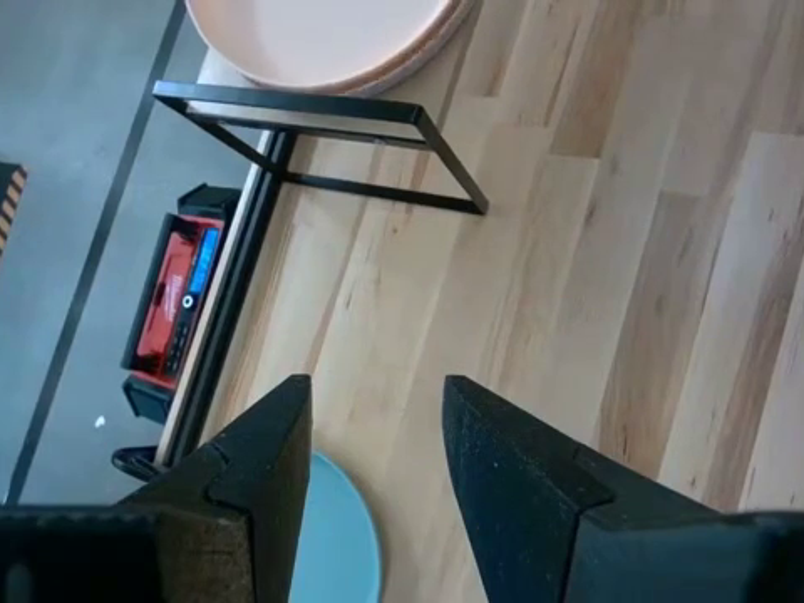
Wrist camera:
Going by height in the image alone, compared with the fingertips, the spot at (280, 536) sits lower.
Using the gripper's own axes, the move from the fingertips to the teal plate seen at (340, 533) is 6 millimeters left, 265 millimeters down and 250 millimeters forward.
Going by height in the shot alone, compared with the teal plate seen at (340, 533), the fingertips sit higher.
